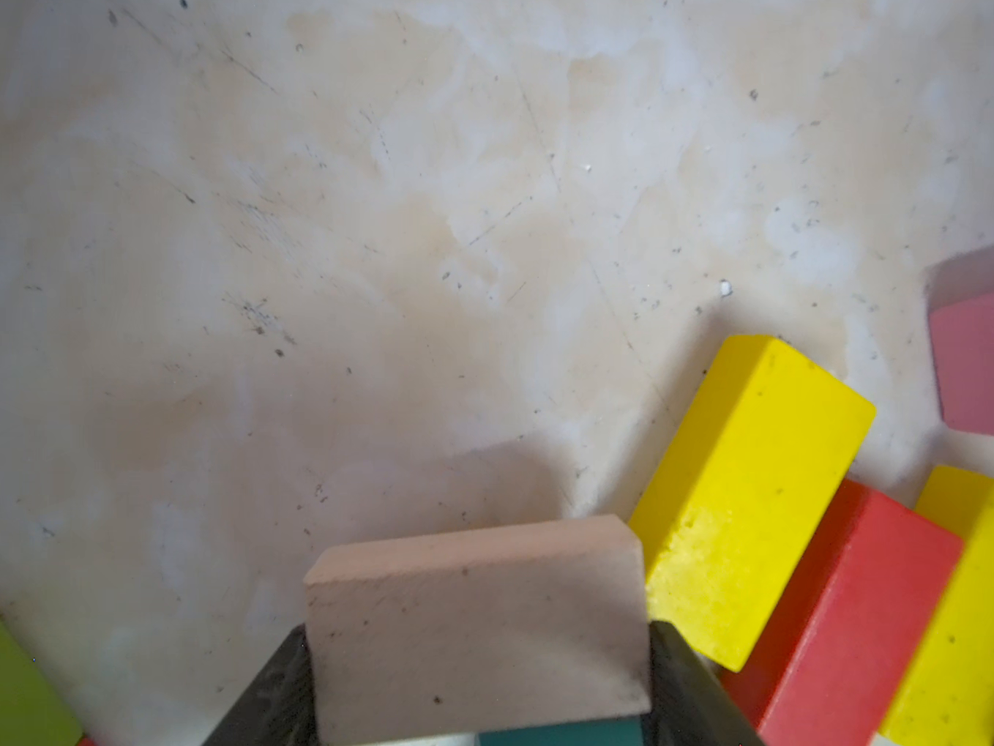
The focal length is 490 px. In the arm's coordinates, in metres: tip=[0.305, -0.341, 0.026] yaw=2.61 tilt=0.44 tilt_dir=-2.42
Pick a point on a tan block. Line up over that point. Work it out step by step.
Tan block: at (478, 602)
Going straight down, the gripper lands at: (473, 655)
Offset right in the picture ≈ -0.002 m
Offset up in the picture ≈ 0.016 m
Picture right, in the arm's axes = (cos(yaw), sin(yaw)) = (cos(2.61), sin(2.61)) = (-0.862, 0.507)
Picture up, in the arm's axes = (-sin(yaw), cos(yaw)) = (-0.507, -0.862)
Move = offset right × picture right + offset up × picture up = -0.002 × (-0.862, 0.507) + 0.016 × (-0.507, -0.862) = (-0.006, -0.015) m
New position = tip + move = (0.305, -0.341) + (-0.006, -0.015) = (0.299, -0.356) m
Length of the move = √((-0.006)² + (-0.015)²) = 0.016 m
Lined up to begin with (within 0.02 m)? 0.016 < 0.02, so yes
